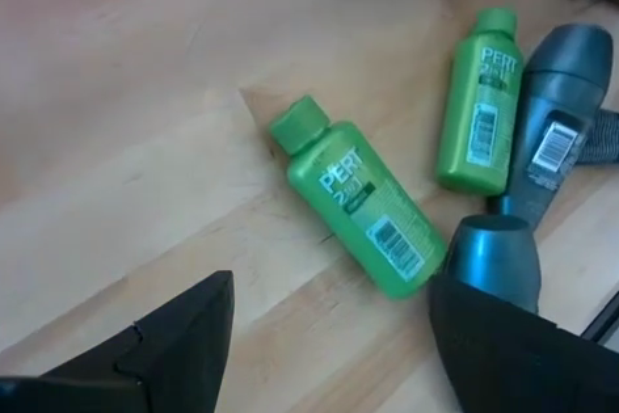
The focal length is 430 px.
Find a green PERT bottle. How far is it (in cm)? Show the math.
Position in the image: (340, 177)
Edge pixels: (325, 222), (387, 169)
Size in the image = sqrt((387 - 325)^2 + (222 - 169)^2) = 82 px
True size ≈ 3.6 cm
Distance = focal length * true size / size in the image = 430 * 3.6 / 82 = 18.9 cm
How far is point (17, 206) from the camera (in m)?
0.15
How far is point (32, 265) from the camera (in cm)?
15.3
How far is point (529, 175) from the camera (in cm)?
21.8
